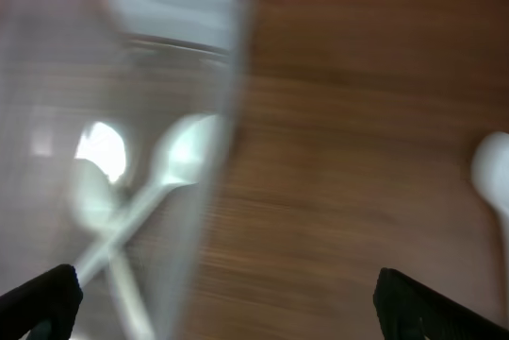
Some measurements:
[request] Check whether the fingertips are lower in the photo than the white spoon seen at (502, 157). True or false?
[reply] True
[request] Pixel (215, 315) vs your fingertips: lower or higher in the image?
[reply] Lower
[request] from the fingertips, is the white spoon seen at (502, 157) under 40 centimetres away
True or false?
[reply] True
